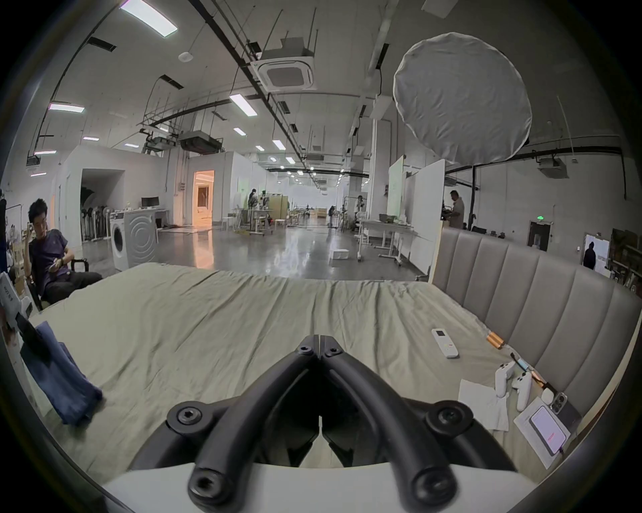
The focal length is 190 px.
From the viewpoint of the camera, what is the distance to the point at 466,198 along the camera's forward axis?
22.570 ft

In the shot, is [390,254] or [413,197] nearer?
[413,197]

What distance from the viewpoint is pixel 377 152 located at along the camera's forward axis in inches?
207.76

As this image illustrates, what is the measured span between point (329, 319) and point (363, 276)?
204.9cm

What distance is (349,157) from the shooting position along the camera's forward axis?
280.30 inches

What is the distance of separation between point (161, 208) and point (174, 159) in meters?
1.941

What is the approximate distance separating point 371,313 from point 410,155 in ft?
22.173

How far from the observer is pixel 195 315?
0.556m

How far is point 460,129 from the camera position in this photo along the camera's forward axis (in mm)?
731

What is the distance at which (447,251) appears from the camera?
2.914ft

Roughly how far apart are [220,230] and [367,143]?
6.232 meters

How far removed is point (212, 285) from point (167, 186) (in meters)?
7.597

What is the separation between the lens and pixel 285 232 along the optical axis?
19.592ft

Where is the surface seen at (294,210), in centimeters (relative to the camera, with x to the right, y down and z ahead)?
(-101.2, -173.9, 695.7)

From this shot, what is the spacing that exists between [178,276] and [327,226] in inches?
251.89

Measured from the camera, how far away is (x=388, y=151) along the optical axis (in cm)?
524.9

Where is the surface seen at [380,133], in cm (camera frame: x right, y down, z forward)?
(189.0, -397.9, 510.2)

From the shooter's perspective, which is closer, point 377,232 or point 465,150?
point 465,150

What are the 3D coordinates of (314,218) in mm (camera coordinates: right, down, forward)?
(-262, -1458, 7142)

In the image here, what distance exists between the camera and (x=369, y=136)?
602.1 cm

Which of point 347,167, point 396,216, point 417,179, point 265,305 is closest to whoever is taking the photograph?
point 265,305

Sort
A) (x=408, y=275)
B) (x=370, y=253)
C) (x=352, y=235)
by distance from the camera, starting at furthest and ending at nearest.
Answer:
(x=352, y=235), (x=370, y=253), (x=408, y=275)
